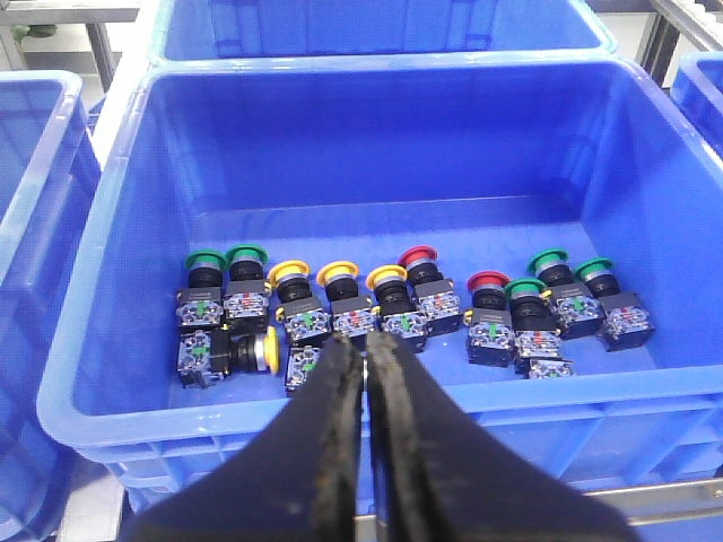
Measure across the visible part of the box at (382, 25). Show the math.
True size: about 42.6 cm
Opposite edges: (154, 32), (599, 20)
Size in the image = sqrt((599 - 154)^2 + (32 - 20)^2) = 445 px
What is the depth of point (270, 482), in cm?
6.3
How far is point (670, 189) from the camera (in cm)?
43.4
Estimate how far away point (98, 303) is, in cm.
31.1
